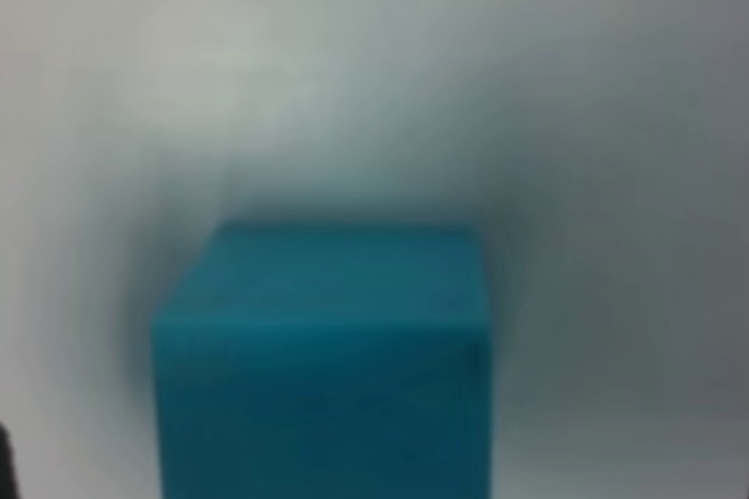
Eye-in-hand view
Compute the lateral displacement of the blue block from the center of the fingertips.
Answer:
0.5 centimetres left
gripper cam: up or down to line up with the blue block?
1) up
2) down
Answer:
1) up
